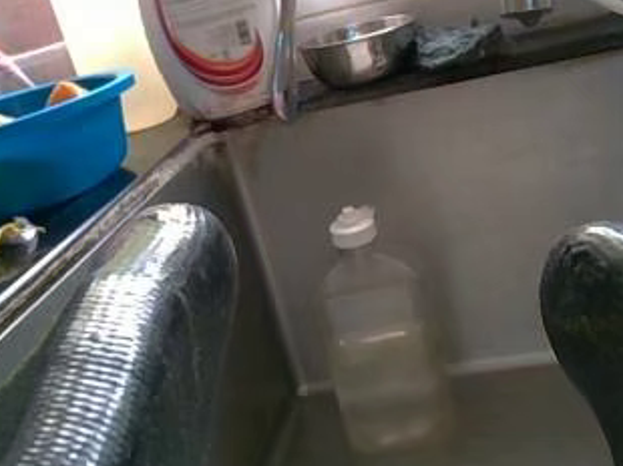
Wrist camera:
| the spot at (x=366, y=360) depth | 53.1 centimeters. |
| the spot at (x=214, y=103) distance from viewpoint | 55.6 centimeters. |
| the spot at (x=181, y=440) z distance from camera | 7.3 centimeters. |
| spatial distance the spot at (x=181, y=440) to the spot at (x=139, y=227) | 2.8 centimeters. |
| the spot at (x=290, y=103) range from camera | 55.0 centimeters. |
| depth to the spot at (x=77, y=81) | 53.7 centimeters. |
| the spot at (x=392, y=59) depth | 52.9 centimeters. |
